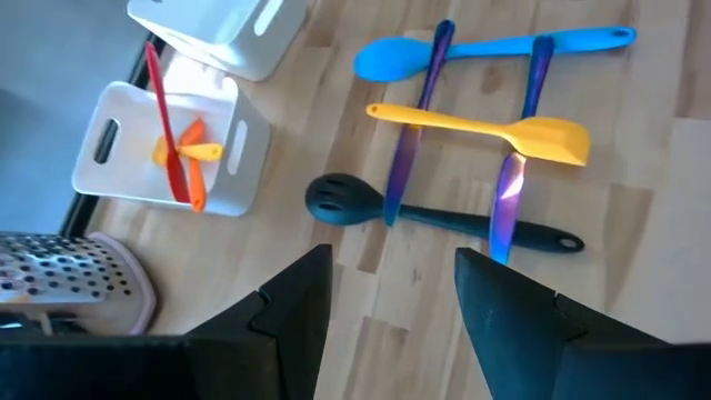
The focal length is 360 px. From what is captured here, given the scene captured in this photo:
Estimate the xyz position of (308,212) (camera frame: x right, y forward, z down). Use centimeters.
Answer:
(-5.4, 39.1, 1.0)

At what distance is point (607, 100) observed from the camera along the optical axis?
1.085 feet

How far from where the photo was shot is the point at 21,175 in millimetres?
1378

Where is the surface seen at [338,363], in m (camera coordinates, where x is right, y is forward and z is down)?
(-0.019, 0.340, 0.152)

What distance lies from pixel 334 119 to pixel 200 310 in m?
0.262

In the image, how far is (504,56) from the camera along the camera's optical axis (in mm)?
372

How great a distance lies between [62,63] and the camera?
4.622ft

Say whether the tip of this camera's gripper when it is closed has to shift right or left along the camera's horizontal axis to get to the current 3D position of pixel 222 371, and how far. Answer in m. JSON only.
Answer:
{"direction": "left", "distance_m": 0.025}

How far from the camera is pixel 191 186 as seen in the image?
34.0 cm

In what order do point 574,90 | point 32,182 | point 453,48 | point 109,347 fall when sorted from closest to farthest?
point 109,347
point 574,90
point 453,48
point 32,182

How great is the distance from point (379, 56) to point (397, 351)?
316 millimetres

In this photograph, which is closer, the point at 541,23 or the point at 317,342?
the point at 317,342

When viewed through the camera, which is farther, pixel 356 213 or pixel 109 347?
pixel 356 213

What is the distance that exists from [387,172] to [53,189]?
1548 mm

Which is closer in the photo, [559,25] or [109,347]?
[109,347]

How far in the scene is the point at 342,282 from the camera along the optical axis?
1.178ft

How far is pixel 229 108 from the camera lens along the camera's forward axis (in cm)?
42.3

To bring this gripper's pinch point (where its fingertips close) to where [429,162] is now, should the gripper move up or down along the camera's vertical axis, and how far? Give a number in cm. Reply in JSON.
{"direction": "up", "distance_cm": 6.1}

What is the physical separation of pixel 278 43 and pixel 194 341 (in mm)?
467

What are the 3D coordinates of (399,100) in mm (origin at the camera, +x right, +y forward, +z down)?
(45, 394, -113)

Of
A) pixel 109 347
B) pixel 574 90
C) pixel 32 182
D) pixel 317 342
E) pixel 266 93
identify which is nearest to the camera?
pixel 109 347

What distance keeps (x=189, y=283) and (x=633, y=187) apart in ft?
1.498

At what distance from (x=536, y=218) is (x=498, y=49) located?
178 mm

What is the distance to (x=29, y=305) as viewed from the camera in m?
0.307

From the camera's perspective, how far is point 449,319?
0.322 metres

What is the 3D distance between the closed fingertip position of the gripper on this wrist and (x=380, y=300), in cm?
24.6

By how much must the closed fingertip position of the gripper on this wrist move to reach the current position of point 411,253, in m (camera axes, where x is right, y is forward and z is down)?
(0.042, 0.237, 0.029)
